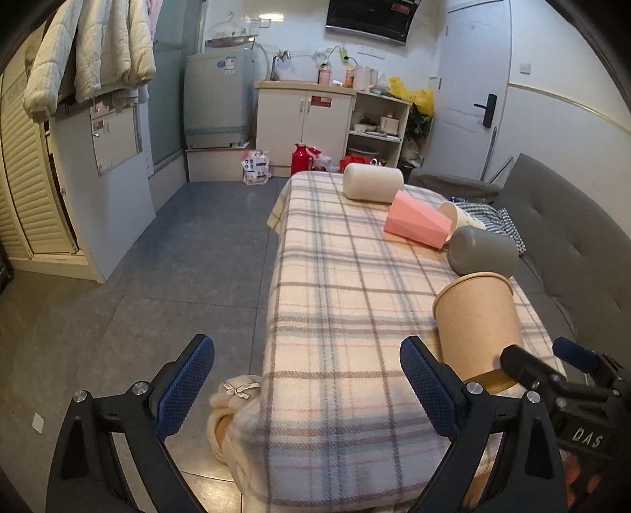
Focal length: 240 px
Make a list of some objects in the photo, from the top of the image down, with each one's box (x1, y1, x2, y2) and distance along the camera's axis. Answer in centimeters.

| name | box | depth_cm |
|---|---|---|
| washing machine | [183, 37, 255, 150] | 124.8 |
| yellow plastic bag | [388, 77, 434, 116] | 148.7 |
| red thermos | [290, 144, 313, 176] | 147.4 |
| white cylindrical container | [343, 163, 404, 204] | 39.5 |
| checkered cloth | [226, 172, 562, 513] | 14.9 |
| pink box | [383, 191, 452, 249] | 32.0 |
| white paper cup | [438, 202, 486, 241] | 30.9 |
| checkered cloth | [456, 202, 526, 255] | 84.6 |
| gray cylindrical container | [448, 226, 519, 278] | 26.3 |
| brown paper bucket | [433, 272, 523, 393] | 15.4 |

